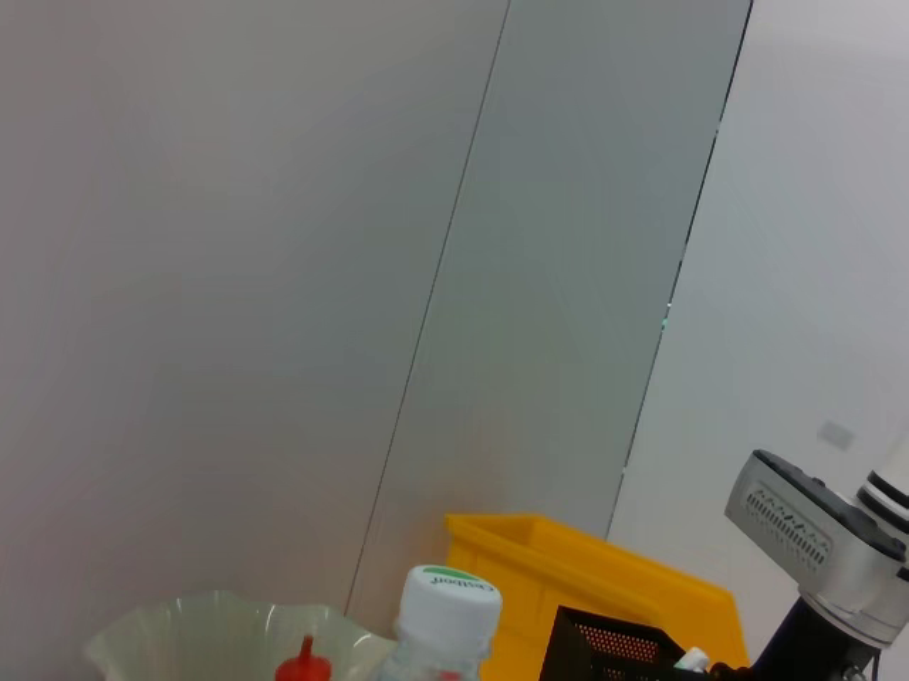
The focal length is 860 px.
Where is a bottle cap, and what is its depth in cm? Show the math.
Position in the image: (449, 606)
Endpoints: (402, 601), (496, 624)
Size in pixels = sqrt((496 - 402)^2 + (624 - 601)^2) = 97 px
Actual size: about 3.0 cm
Depth = focal length * actual size / size in pixels = 860 * 3.0 / 97 = 26.6 cm
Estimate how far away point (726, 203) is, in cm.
96.7
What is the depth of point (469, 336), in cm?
70.6
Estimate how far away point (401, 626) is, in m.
0.276
